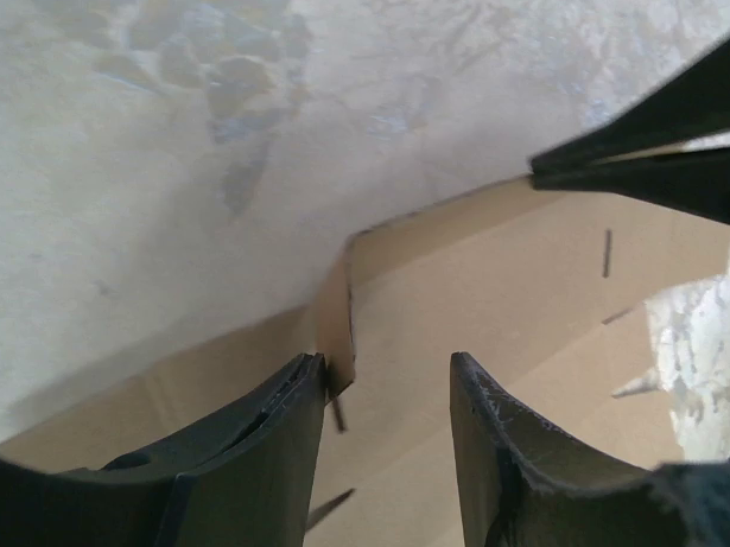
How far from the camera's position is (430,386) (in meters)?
0.240

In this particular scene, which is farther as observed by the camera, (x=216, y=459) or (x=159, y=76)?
(x=159, y=76)

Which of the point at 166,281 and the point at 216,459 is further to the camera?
the point at 166,281

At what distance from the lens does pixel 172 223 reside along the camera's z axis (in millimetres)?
196

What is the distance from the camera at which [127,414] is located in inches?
7.28

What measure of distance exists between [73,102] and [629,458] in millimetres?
343

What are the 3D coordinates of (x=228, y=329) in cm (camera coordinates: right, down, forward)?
(-5.2, 2.2, 20.2)

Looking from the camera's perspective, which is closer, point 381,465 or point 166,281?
point 166,281

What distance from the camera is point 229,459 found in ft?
0.240

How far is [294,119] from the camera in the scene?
22.1 cm

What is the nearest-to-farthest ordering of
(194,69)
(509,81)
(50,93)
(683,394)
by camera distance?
(50,93), (194,69), (509,81), (683,394)

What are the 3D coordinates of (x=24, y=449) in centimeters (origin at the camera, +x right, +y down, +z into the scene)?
(-10.8, 5.6, 17.1)

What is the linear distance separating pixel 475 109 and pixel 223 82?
0.425 ft

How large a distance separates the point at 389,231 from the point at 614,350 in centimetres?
17.4

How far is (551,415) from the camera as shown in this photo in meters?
0.276

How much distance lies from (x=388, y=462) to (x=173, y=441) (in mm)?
161

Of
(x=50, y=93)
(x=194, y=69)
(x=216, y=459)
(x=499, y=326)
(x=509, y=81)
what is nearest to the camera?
(x=216, y=459)

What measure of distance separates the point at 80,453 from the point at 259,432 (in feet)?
0.405

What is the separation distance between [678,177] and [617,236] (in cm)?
20.6

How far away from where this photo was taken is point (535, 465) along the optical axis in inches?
2.66

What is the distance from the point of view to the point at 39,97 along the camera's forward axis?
0.180m

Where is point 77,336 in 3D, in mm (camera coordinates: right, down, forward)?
(-96, 21, 180)

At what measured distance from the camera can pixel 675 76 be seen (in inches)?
4.28
